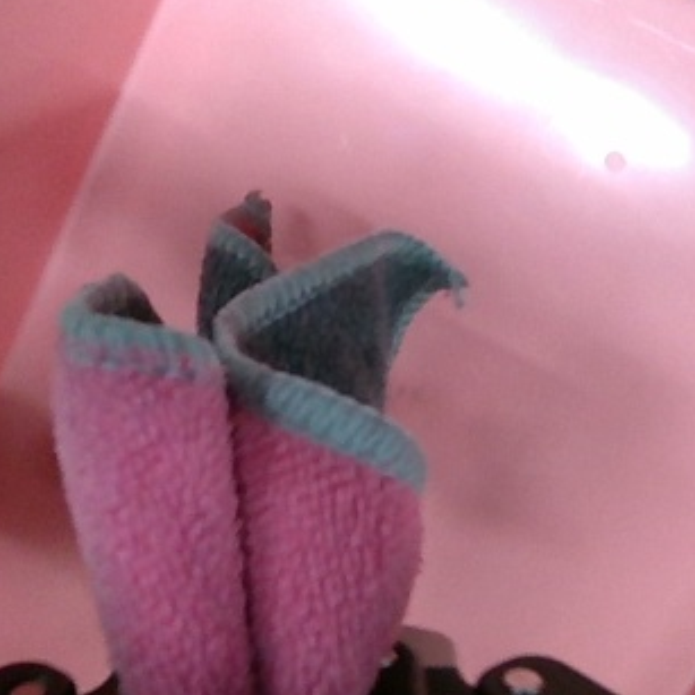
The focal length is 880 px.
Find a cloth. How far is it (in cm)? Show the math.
Location: (243, 483)
Edges: (65, 475), (421, 532)
Size in pixels = √((421 - 65)² + (532 - 475)²) = 361 px
Actual size ≈ 4.1 cm
Depth = focal length · actual size / size in pixels = 880 · 4.1 / 361 = 10.0 cm
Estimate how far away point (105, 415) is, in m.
0.094
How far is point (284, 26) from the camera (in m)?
0.227
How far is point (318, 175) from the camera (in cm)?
23.3
